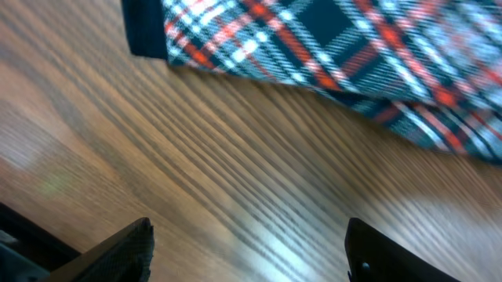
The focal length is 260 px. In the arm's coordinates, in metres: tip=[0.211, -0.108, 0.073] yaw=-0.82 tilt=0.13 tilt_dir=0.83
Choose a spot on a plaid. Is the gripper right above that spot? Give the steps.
Plaid: at (400, 58)
Where the gripper would land: (251, 148)
Offset right in the picture: about 0.069 m
Offset up in the picture: about 0.062 m
Picture right, in the arm's axes = (cos(yaw), sin(yaw)) = (cos(-0.82), sin(-0.82)) = (0.682, -0.731)
Picture up, in the arm's axes = (-sin(yaw), cos(yaw)) = (0.731, 0.682)
Move = offset right * picture right + offset up * picture up = 0.069 * (0.682, -0.731) + 0.062 * (0.731, 0.682) = (0.092, -0.008) m
New position = tip + move = (0.211, -0.108) + (0.092, -0.008) = (0.303, -0.116) m
Distance to move = sqrt(0.092^2 + (-0.008)^2) = 0.092 m
Lined up (within 0.02 m)? 0.092 >= 0.02, so no
